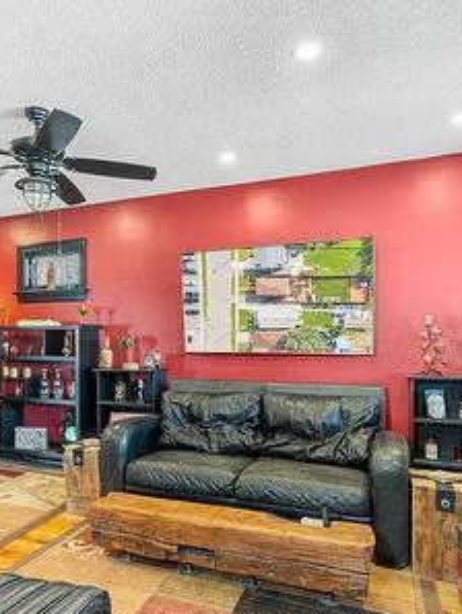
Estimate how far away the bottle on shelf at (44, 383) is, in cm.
510.4
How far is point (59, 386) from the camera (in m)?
5.088
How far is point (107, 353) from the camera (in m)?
4.729
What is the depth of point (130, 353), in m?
4.766
